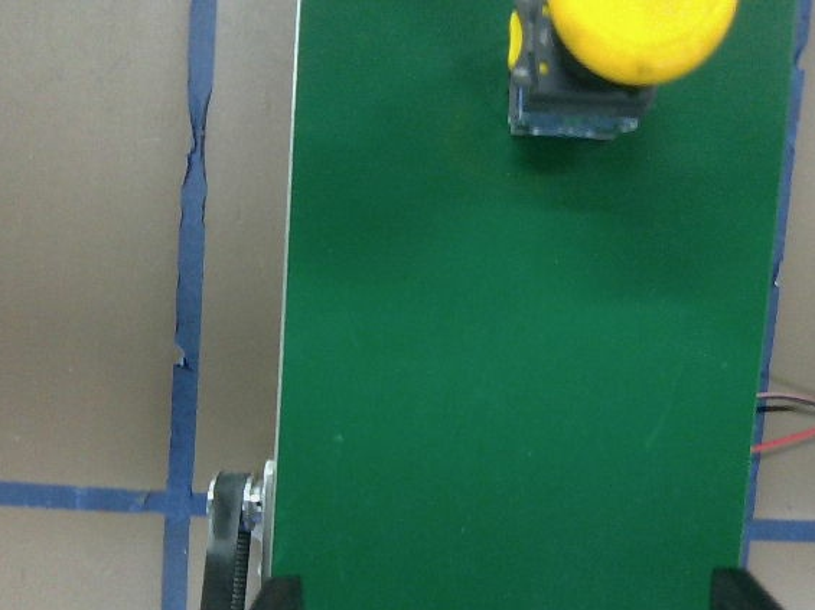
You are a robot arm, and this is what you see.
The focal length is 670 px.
[request] How far is it from the fingertips to the yellow button at 631,42? I need it in inches. Leave out the unit.
[reply] 5.0
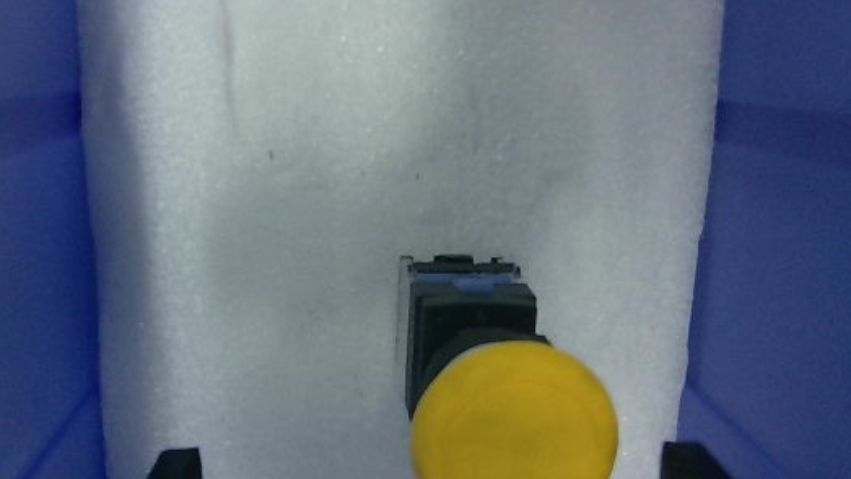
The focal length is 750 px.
[request] How far is it from the fingertips to the white foam sheet at 339,85? I need it in inches. Leave out the unit.
[reply] 3.9
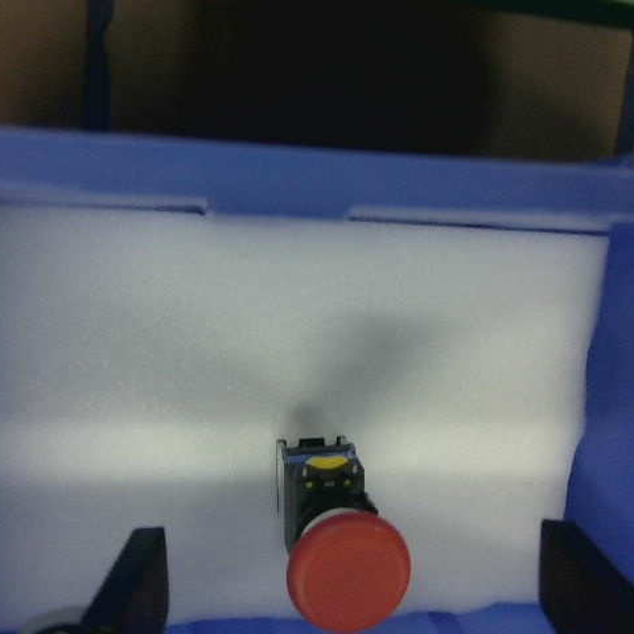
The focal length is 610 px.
[request] How far is it from the fingertips to the red cap at 349,562? I need it in inches. Leave out the unit.
[reply] 1.1
